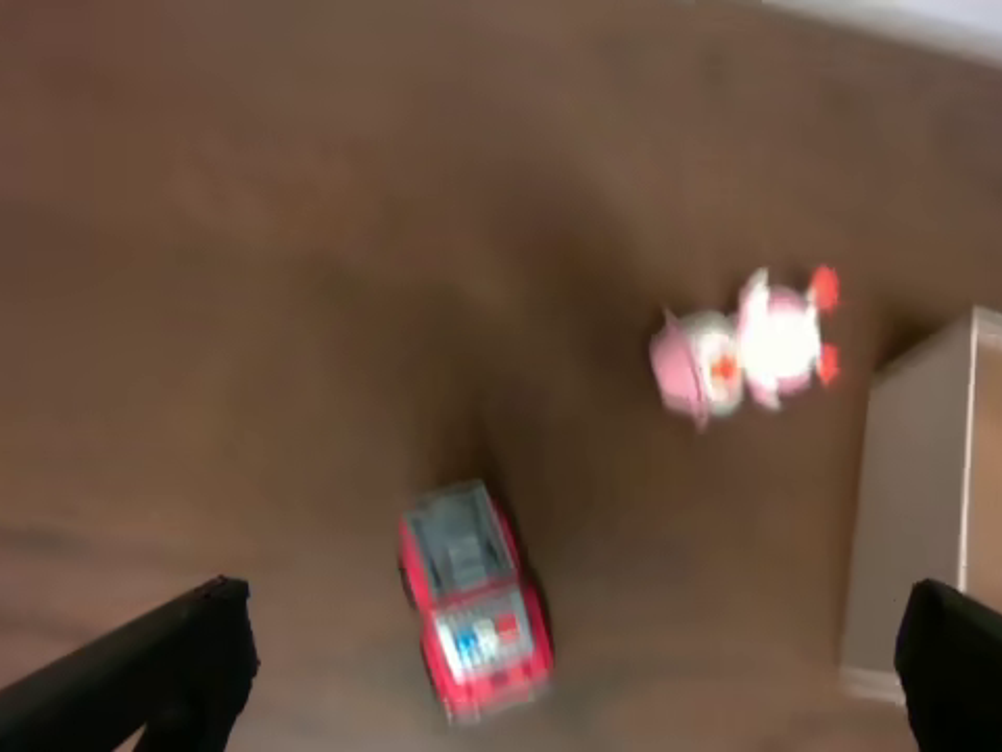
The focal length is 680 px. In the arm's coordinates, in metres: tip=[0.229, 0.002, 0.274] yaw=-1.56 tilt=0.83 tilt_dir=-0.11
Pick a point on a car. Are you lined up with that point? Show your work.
Car: pixel (470, 588)
Where the gripper would land, going straight down: (493, 631)
Offset right in the picture ≈ -0.012 m
Offset up in the picture ≈ 0.018 m
Picture right, in the arm's axes = (cos(yaw), sin(yaw)) = (cos(-1.56), sin(-1.56)) = (0.011, -1.000)
Picture up, in the arm's axes = (-sin(yaw), cos(yaw)) = (1.000, 0.011)
Move = offset right × picture right + offset up × picture up = -0.012 × (0.011, -1.000) + 0.018 × (1.000, 0.011) = (0.018, 0.012) m
Goal = tip + move = (0.229, 0.002) + (0.018, 0.012) = (0.247, 0.014) m
Distance to move = √(0.018² + 0.012²) = 0.022 m
Lined up (within 0.02 m)? 0.022 ≥ 0.02, so no
